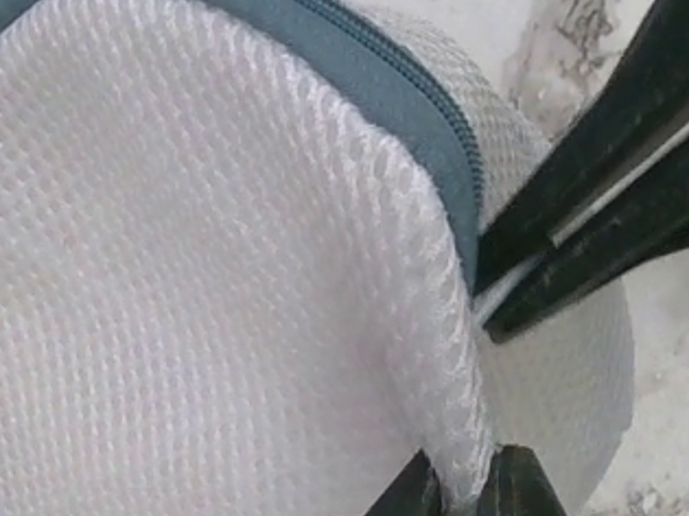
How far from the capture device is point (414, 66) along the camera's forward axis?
127mm

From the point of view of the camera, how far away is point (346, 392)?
0.485 feet

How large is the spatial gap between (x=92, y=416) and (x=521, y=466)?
3.90 inches

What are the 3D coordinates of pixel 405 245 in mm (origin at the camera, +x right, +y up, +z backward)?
(8, 1, -123)

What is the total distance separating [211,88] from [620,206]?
6.1 centimetres

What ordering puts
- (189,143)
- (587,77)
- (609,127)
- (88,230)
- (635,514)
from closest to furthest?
1. (609,127)
2. (189,143)
3. (88,230)
4. (635,514)
5. (587,77)

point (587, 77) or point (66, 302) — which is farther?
point (587, 77)

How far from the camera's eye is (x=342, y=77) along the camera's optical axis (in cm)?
12.9

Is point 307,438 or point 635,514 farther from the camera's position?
point 635,514

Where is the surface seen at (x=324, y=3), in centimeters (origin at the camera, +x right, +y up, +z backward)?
(-0.2, 3.4, -13.3)

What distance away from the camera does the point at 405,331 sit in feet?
0.41

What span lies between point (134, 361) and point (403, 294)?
0.246ft

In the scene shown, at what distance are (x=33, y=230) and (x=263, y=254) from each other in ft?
0.19

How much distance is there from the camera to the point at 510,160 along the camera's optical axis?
14.0 cm

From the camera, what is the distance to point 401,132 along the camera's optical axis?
0.12 meters

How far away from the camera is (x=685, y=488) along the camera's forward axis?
29.6 centimetres

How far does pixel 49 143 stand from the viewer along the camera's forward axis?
0.18m

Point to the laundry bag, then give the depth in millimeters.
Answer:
[171, 294], 172 millimeters
